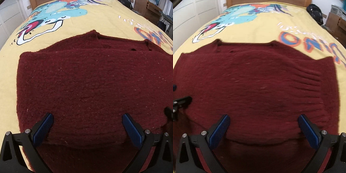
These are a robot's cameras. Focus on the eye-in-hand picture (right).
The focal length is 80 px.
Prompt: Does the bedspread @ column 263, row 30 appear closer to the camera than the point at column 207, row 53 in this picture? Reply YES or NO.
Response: NO.

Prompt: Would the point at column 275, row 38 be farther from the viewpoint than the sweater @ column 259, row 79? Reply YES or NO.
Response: YES.

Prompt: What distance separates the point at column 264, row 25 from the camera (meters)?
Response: About 0.311 meters from the camera.

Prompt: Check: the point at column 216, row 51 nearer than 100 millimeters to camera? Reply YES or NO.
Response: NO.

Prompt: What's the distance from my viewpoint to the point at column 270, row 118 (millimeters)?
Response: Around 110 millimeters.

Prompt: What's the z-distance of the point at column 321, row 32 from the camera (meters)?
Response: Depth: 0.362 meters.

